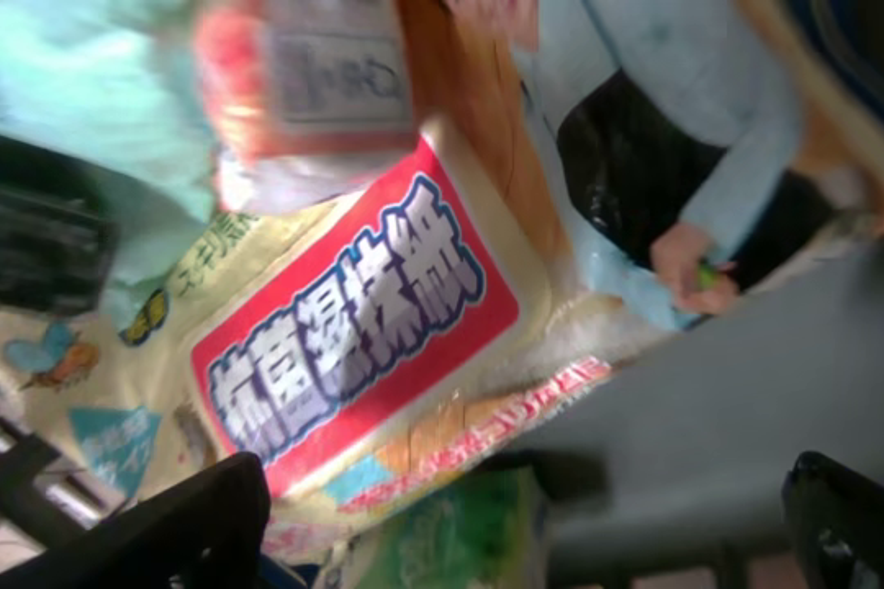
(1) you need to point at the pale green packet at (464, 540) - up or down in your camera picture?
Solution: Down.
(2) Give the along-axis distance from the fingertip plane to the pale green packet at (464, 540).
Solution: 0.040 m.
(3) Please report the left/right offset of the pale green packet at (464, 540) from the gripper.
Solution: 0.016 m left.
